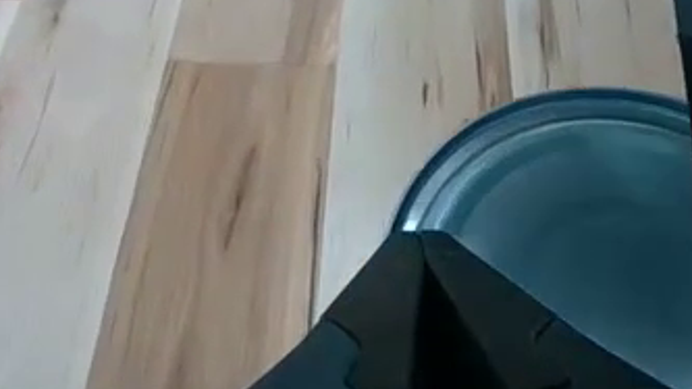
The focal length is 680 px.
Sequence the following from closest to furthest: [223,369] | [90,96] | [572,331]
[572,331] → [223,369] → [90,96]

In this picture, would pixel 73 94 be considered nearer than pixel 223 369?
No

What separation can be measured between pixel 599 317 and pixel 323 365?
0.204ft

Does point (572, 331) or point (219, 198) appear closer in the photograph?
point (572, 331)

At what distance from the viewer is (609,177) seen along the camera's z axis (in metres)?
0.116

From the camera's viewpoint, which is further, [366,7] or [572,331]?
[366,7]

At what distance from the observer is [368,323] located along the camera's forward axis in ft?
0.242

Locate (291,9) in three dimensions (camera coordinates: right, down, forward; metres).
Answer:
(-0.011, -0.038, 0.137)

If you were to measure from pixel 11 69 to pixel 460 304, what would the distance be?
0.103m

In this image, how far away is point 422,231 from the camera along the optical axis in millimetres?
106

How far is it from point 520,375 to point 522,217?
56 millimetres

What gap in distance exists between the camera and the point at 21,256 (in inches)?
4.66

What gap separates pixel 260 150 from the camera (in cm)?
12.5

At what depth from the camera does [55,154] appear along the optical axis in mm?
125

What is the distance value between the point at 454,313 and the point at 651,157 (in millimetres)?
59

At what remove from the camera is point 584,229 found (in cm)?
11.4

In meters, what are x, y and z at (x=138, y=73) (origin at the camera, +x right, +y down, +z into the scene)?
(-0.041, -0.024, 0.132)

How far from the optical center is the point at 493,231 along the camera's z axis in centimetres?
11.5

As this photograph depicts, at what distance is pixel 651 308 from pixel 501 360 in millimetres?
55

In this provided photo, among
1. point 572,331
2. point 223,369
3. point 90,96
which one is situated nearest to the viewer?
point 572,331

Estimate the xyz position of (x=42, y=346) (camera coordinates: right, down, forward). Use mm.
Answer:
(-50, 25, 113)

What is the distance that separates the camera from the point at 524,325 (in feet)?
0.240

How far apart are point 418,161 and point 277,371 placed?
2.52 inches
